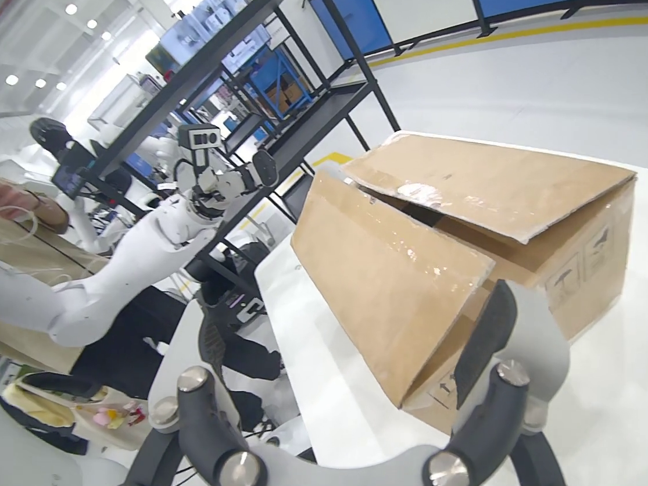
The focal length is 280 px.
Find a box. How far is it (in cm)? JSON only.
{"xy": [406, 250], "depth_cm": 21.9}
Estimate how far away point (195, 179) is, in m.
0.48
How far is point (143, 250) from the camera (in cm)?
55.2
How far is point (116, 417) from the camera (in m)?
1.02
